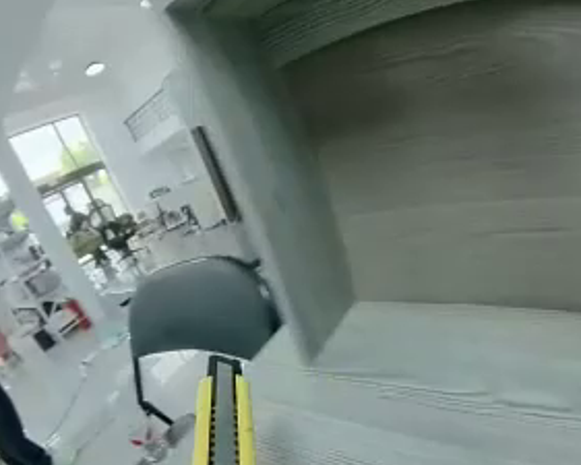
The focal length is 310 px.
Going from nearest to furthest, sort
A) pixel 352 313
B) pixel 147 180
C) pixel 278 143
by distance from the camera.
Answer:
pixel 278 143
pixel 352 313
pixel 147 180

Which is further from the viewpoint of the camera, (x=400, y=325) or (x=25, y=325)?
(x=25, y=325)

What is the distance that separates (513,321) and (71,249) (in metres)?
3.880

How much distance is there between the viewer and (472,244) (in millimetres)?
313

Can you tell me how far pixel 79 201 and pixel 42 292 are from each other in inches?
50.84

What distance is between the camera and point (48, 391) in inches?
73.29

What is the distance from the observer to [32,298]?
2.898 m

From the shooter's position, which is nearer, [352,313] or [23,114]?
[352,313]

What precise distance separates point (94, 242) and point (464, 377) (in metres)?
4.372

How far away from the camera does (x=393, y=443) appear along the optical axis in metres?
0.187

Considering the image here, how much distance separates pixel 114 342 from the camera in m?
2.406

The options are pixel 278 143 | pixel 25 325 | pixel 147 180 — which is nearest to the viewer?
pixel 278 143

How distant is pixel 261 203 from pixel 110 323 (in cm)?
337.4

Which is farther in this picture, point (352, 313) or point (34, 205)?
point (34, 205)

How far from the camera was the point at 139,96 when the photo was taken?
4.098 metres

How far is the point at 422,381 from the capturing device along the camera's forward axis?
0.239m

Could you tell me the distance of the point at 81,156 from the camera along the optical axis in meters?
3.747

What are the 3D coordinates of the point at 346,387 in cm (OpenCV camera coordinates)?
(5.4, 13.3, 25.5)

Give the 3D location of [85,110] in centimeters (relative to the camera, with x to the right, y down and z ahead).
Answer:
(-254.0, -180.6, 378.5)

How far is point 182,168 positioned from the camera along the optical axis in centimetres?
452.8

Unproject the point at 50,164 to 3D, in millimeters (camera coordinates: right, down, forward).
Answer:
(-2865, -1084, 3408)

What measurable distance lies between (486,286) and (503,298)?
0.022m

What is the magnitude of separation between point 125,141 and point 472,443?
16.034 ft
